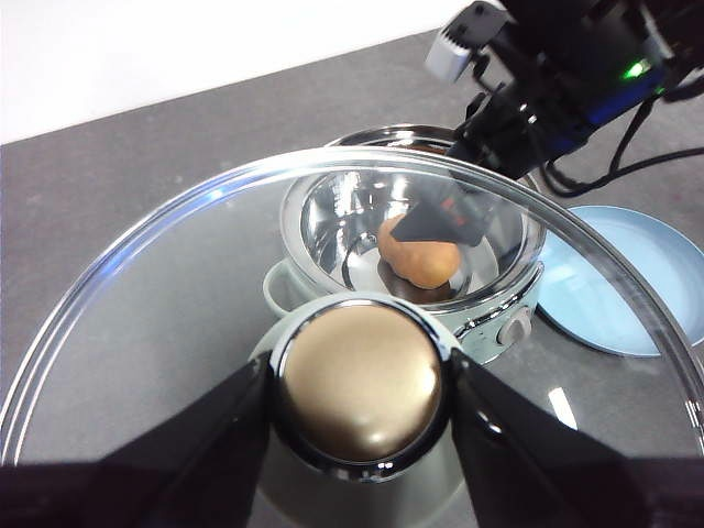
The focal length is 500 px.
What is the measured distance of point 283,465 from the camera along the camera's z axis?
0.387ft

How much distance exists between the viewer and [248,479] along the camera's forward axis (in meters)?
0.10

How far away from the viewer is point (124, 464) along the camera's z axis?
0.07 m

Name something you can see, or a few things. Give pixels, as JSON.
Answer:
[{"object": "glass lid", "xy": [166, 331]}]

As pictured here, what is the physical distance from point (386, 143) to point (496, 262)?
0.17 metres

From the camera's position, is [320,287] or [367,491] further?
[320,287]

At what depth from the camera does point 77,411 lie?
0.48 meters

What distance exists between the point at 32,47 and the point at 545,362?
76.2 centimetres

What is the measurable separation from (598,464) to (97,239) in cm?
66.5

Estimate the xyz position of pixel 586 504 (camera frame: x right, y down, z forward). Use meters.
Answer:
(0.029, 0.031, 0.065)

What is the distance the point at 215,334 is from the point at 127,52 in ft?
1.57

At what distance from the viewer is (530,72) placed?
0.981 feet

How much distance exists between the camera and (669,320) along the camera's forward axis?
0.16 m

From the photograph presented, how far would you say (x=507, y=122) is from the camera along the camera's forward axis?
1.059 feet

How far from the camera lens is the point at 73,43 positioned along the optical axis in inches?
27.47

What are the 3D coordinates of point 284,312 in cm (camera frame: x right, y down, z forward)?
(-5.7, 3.6, 37.5)

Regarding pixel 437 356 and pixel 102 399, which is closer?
pixel 437 356

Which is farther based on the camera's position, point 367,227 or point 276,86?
point 276,86
